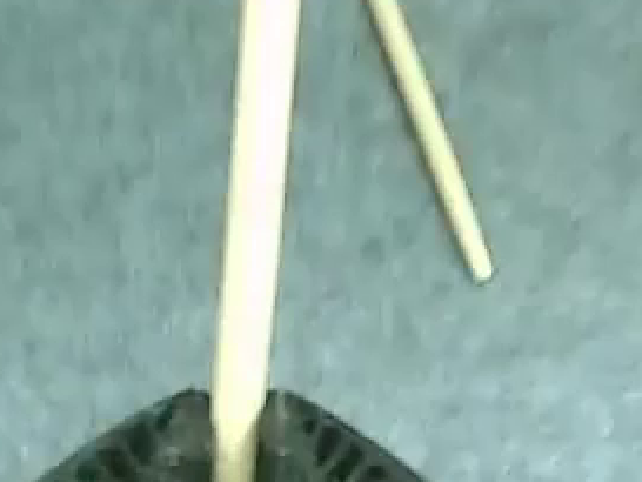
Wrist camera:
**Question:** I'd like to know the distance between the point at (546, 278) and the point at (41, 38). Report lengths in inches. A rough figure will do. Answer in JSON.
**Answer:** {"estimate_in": 5}

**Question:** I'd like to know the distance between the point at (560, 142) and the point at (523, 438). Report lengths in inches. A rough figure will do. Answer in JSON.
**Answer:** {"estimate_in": 3}

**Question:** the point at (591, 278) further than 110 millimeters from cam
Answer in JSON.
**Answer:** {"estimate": true}

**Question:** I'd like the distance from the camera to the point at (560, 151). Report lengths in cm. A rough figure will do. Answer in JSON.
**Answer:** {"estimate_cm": 27}

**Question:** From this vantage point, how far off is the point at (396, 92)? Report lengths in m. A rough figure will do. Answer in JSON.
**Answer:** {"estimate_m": 0.26}

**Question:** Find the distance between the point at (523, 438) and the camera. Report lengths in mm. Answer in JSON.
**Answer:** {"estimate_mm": 258}

